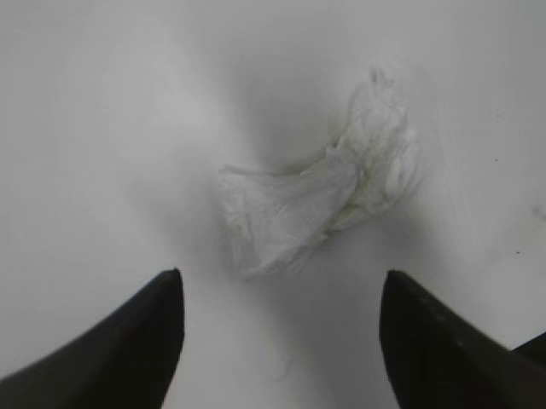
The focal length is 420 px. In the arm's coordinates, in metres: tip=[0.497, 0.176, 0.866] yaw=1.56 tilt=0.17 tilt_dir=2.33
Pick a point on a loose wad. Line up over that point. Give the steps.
Loose wad: pixel (320, 196)
Where the gripper would land: (260, 218)
Error right in the picture ≈ 0.029 m
Error up in the picture ≈ 0.009 m
Picture right, in the arm's axes = (cos(yaw), sin(yaw)) = (cos(1.56), sin(1.56)) = (0.011, 1.000)
Picture up, in the arm's axes = (-sin(yaw), cos(yaw)) = (-1.000, 0.011)
Move = error right × picture right + error up × picture up = 0.029 × (0.011, 1.000) + 0.009 × (-1.000, 0.011) = (-0.009, 0.029) m
New position = tip + move = (0.497, 0.176) + (-0.009, 0.029) = (0.488, 0.205) m
Distance to move = √((-0.009)² + 0.029²) = 0.030 m
Lined up before the move (within 0.02 m)? 0.030 ≥ 0.02, so no
